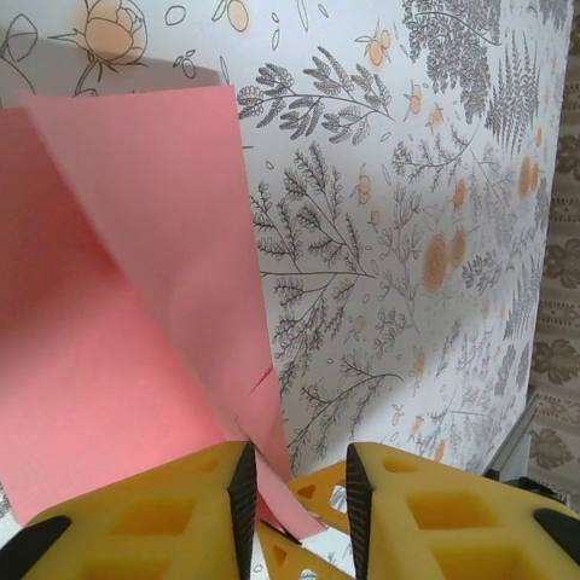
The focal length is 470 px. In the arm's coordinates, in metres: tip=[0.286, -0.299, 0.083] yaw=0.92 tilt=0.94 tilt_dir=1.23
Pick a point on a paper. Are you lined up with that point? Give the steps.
Paper: pixel (85, 303)
Where the gripper would land, going straight down: (115, 385)
Gap right in the picture ≈ -0.006 m
Gap up in the picture ≈ 0.026 m
Picture right, in the arm's axes = (cos(yaw), sin(yaw)) = (cos(0.92), sin(0.92)) = (0.606, 0.796)
Picture up, in the arm's axes = (-sin(yaw), cos(yaw)) = (-0.796, 0.606)
Move = gap right × picture right + gap up × picture up = -0.006 × (0.606, 0.796) + 0.026 × (-0.796, 0.606) = (-0.024, 0.011) m
Goal = tip + move = (0.286, -0.299) + (-0.024, 0.011) = (0.262, -0.288) m
Distance to move = √((-0.024)² + 0.011²) = 0.026 m
Lined up (within 0.02 m)? 0.026 ≥ 0.02, so no
